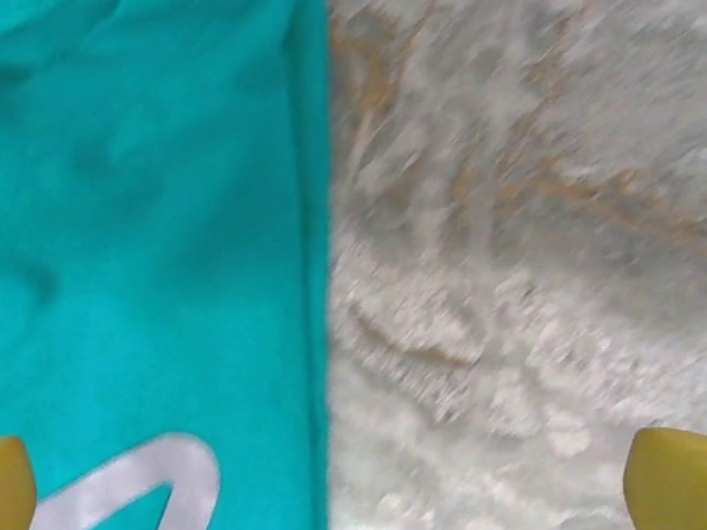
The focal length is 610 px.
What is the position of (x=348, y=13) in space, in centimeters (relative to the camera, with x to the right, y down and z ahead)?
(-0.1, -7.3, 17.3)

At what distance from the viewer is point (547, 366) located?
180 mm

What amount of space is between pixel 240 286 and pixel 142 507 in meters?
0.07

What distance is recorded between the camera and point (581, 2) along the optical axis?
174 millimetres

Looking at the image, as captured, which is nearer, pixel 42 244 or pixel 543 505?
pixel 42 244

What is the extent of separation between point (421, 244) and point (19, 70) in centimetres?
12.2

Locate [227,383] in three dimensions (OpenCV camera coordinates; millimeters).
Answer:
(-34, 32, 165)

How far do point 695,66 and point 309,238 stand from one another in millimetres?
121

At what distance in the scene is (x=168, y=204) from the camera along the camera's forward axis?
0.16 meters

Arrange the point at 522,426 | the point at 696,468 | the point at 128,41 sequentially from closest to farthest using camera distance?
the point at 696,468 < the point at 128,41 < the point at 522,426

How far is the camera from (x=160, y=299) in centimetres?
16.4

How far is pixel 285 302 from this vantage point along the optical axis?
0.17m

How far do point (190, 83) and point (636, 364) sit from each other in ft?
0.49

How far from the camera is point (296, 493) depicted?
171 millimetres

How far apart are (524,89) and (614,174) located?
3.6 cm

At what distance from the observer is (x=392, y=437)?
180 millimetres

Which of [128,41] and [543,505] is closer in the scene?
[128,41]

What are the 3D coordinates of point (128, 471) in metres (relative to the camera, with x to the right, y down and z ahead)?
(-0.061, 0.056, 0.164)

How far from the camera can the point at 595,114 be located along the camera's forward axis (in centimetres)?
17.6

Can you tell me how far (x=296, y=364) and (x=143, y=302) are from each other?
45mm

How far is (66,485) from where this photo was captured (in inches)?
6.40

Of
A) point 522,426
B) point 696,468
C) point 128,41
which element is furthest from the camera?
point 522,426
